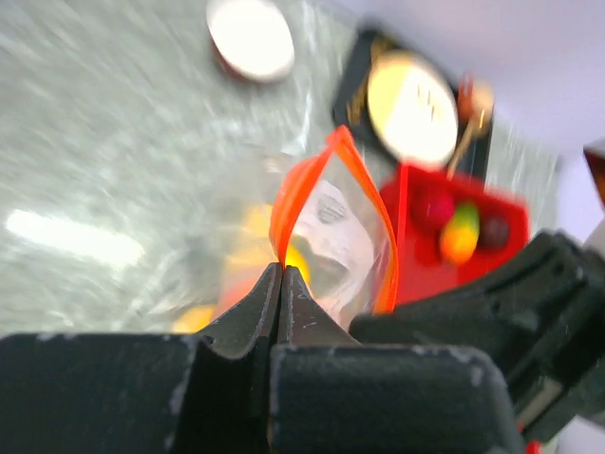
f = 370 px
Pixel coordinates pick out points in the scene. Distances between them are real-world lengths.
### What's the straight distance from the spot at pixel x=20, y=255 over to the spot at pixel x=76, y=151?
13.0 centimetres

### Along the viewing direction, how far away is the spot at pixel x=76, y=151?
43.1 centimetres or so.

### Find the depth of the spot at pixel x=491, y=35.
Looks like 63.9 centimetres.

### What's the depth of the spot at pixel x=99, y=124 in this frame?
Roughly 44.8 centimetres.

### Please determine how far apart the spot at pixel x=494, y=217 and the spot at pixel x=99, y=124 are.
approx 63.4 centimetres

